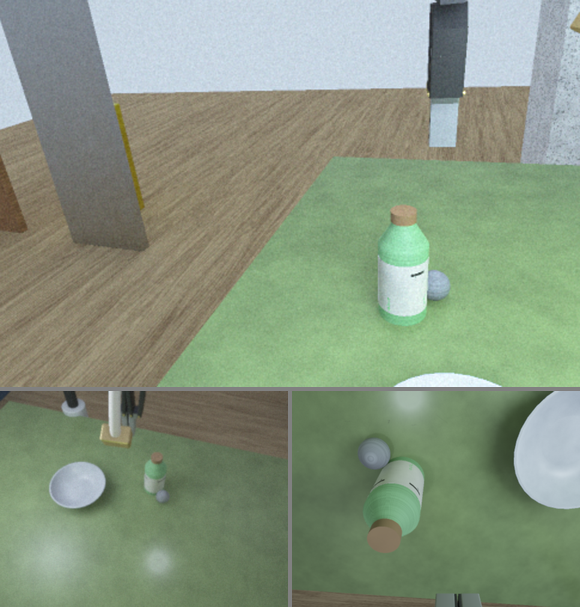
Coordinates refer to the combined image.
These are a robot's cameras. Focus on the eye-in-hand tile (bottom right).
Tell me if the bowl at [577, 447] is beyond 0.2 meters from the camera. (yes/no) Yes.
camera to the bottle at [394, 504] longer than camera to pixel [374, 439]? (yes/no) No.
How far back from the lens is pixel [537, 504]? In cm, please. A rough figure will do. 38 centimeters.
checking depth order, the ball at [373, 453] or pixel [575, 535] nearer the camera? The ball at [373, 453].
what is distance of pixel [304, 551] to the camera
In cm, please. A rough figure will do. 42 centimeters.
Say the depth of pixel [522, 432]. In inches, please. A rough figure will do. 11 inches.
